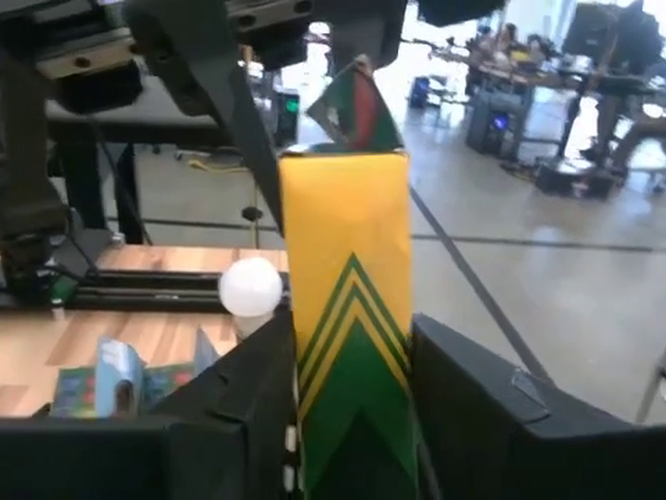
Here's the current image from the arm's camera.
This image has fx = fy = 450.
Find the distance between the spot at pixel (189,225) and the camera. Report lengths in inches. Somewhere near 109.8 inches.
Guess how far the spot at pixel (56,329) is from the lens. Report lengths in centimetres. Maybe 53.1 centimetres.
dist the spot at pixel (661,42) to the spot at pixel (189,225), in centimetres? Close to 424.0 centimetres.
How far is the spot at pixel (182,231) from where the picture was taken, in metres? Roughly 2.723 metres.
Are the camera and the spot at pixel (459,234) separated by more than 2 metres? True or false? true
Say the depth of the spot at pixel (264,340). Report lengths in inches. Depth: 3.4 inches.
